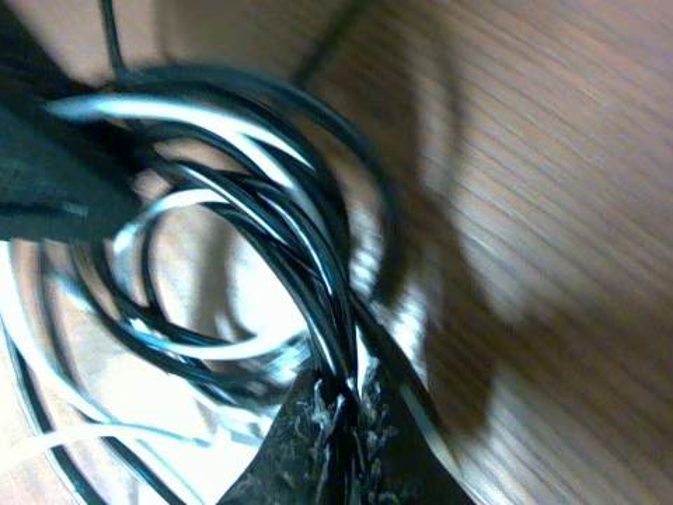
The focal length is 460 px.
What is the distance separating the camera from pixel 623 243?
0.101 m

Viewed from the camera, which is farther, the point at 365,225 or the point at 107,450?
the point at 107,450

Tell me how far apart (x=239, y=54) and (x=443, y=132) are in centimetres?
7.4

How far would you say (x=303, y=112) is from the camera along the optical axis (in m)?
0.135

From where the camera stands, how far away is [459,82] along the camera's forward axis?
0.380ft

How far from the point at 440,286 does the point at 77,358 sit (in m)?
0.151

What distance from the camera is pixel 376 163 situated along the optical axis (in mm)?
126

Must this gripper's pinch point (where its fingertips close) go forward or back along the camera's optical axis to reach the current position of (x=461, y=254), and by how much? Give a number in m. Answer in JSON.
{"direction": "forward", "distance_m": 0.021}

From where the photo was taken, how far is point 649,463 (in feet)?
0.325

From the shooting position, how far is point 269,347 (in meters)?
0.138

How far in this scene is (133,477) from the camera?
16.9 centimetres

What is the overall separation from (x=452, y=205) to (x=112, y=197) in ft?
0.266

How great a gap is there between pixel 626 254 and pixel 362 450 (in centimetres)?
7.5

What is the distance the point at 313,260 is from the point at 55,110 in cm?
6.1

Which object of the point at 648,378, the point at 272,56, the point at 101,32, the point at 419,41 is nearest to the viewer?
the point at 648,378

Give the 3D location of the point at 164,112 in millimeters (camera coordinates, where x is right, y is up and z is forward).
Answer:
(-37, 30, 97)

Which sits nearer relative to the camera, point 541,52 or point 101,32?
point 541,52

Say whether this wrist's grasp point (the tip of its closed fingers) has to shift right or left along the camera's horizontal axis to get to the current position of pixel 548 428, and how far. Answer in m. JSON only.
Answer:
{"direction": "right", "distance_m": 0.051}

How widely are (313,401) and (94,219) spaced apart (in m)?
0.065

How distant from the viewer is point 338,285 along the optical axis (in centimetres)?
10.3

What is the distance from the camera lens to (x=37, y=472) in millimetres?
197

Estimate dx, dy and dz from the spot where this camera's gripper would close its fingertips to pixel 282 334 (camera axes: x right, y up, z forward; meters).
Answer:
(-0.015, 0.010, 0.042)

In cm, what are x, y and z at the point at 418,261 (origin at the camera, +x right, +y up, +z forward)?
(2.2, -0.2, 12.1)

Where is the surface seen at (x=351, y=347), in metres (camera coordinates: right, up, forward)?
(0.003, -0.020, 0.099)

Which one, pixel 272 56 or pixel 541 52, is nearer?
pixel 541 52

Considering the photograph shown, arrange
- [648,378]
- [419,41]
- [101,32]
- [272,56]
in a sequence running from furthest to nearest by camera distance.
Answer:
[101,32] > [272,56] > [419,41] > [648,378]

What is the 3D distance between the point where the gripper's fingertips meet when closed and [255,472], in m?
0.033
